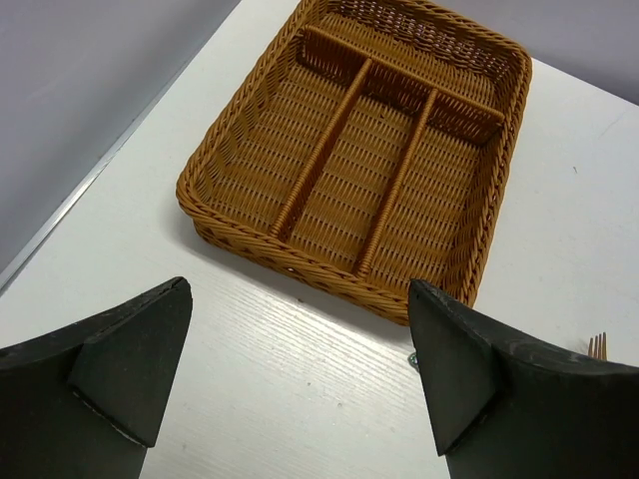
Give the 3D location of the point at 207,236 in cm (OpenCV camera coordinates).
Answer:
(-10.2, -0.7, 38.3)

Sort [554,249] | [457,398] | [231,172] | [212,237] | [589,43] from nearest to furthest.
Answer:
[457,398] < [212,237] < [231,172] < [554,249] < [589,43]

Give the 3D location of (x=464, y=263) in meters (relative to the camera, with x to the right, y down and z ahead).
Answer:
(0.149, 0.020, 0.382)

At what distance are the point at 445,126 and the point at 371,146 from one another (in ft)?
0.333

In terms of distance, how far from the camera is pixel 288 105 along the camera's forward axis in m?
0.471

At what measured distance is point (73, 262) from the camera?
0.376 m

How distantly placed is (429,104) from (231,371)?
351 mm

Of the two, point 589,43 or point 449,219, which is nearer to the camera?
point 449,219

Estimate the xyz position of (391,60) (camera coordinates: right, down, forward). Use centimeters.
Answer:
(10.8, -24.7, 52.6)

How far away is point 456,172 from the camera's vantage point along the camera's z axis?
0.471 meters

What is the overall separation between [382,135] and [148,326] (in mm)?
418

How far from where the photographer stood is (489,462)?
0.081 meters

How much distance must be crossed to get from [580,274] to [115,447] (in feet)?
1.669

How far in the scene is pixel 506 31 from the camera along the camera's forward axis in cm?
58.6

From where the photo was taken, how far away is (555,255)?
0.457m

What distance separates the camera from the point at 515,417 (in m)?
0.069

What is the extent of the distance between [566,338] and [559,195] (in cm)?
18.3

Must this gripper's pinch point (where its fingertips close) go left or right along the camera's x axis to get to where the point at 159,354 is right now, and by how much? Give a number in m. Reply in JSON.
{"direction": "left", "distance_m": 0.041}

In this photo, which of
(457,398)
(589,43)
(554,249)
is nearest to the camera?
(457,398)

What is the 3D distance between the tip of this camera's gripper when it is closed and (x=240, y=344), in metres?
0.243

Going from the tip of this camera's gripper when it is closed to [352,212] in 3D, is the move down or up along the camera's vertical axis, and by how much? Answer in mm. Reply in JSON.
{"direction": "up", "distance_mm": 51}

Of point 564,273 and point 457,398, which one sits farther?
point 564,273

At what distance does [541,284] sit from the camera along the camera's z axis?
440 millimetres

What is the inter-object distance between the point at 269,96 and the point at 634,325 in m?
0.492

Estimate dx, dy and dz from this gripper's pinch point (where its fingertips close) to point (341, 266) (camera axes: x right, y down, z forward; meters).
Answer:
(0.036, 0.008, 0.257)

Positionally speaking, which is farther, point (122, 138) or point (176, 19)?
point (176, 19)

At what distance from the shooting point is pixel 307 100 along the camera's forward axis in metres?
0.478
